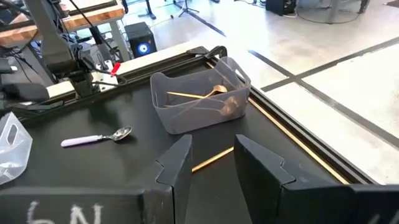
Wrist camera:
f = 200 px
> Work out how far the lilac-handled spoon at 96,138 is from the camera's viewpoint.
~44.1cm.
> how far left-right is the lilac-handled spoon at 96,138 relative to the hand
23.2cm left.
